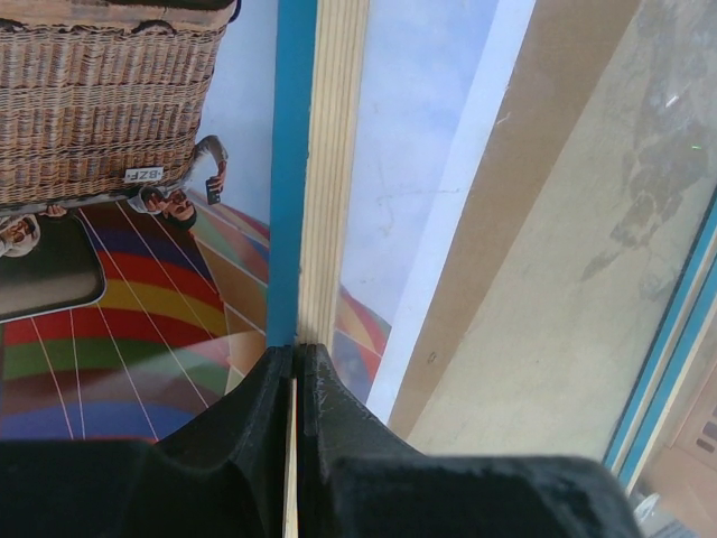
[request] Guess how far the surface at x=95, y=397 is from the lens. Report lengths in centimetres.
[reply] 13.4
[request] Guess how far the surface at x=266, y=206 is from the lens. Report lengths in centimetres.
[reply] 14.4
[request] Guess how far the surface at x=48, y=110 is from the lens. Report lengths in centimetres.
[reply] 10.2
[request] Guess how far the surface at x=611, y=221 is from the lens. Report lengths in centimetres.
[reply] 26.9
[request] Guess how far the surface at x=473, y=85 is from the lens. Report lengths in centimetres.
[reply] 17.0
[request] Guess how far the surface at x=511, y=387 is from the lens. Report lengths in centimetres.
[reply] 27.8
